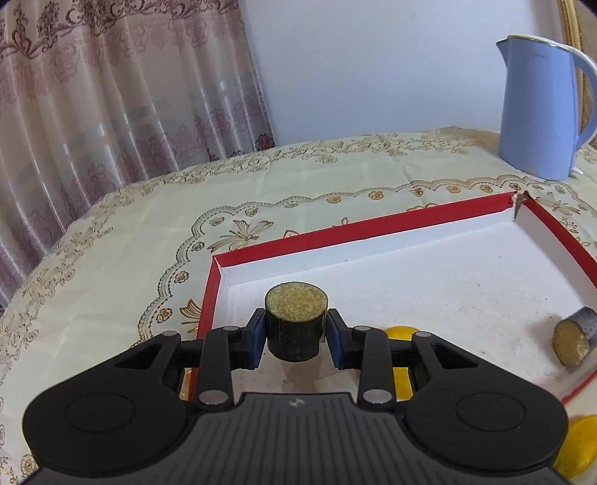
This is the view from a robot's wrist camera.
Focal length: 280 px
Operator: How far does the surface at (101, 86) lie from the point of view of this shot (inches)? Tell me briefly.
Robot: The surface at (101, 86) is at a depth of 22.9 in.
Operator: distance camera the surface at (391, 223)
In inches, please. Answer in a sentence.
Robot: The surface at (391, 223) lies at roughly 9.1 in from the camera.
Operator: The surface at (362, 14) nearer to the lens than the surface at (490, 189)? Return a boolean.
Robot: False
Operator: For this image, determine the depth of the surface at (169, 249). In inches, please. Answer in a sentence.
Robot: Seen from the camera, the surface at (169, 249) lies at a depth of 12.6 in.
Operator: From the camera, how far is the surface at (510, 302) (inches)? Tell me briefly.
Robot: The depth at the surface at (510, 302) is 6.7 in.
Operator: What distance separates the surface at (459, 259) from the camera (inches)? Answer in a sentence.
Robot: The camera sees the surface at (459, 259) at a depth of 8.4 in.
